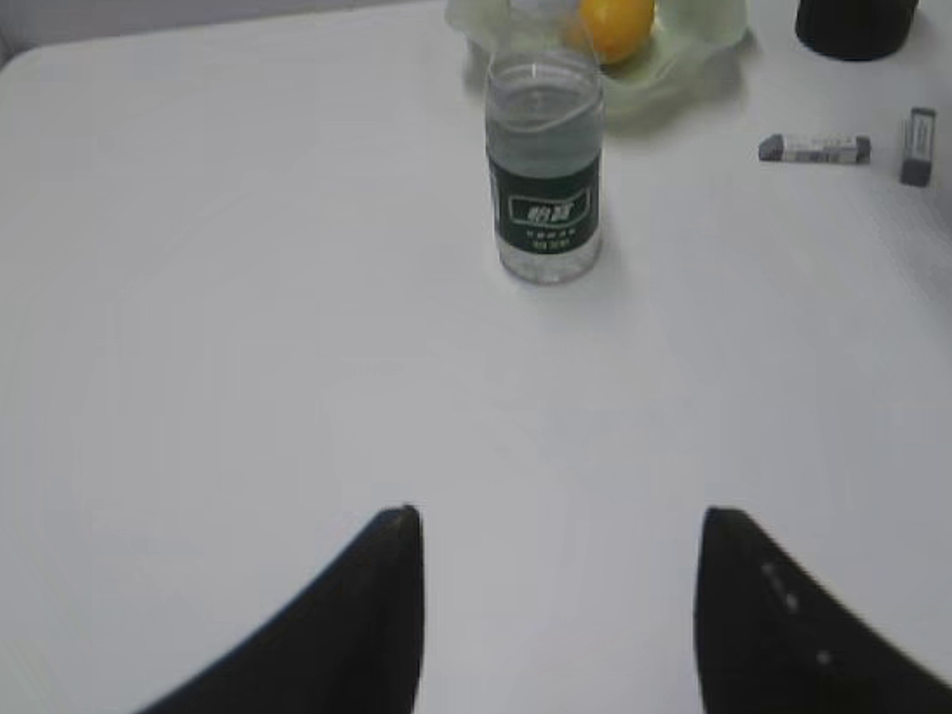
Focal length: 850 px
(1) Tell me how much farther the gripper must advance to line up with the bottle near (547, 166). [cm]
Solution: approx. 31.9 centimetres
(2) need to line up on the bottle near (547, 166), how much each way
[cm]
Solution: left by 0.0 centimetres; up by 0.5 centimetres
